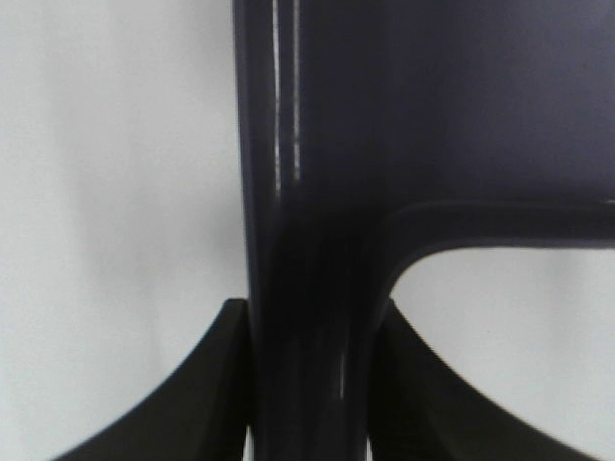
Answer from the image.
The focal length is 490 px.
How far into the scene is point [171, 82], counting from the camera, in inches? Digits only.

6.7

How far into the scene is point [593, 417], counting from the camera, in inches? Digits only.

8.7

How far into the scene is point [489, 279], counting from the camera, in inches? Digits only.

7.9

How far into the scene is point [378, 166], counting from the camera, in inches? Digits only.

4.9

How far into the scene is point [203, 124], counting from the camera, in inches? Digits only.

6.9

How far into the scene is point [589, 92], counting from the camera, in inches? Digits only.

4.9

